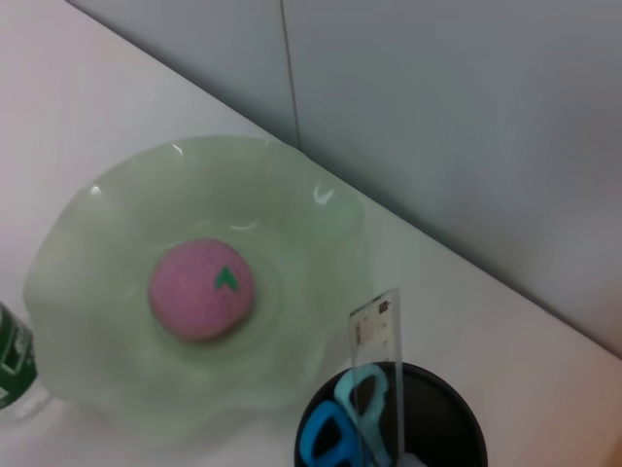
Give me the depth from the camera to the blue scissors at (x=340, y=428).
26.4 cm.
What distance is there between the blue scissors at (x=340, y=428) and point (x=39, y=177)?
35.9 cm.
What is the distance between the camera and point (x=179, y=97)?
53.8 cm.
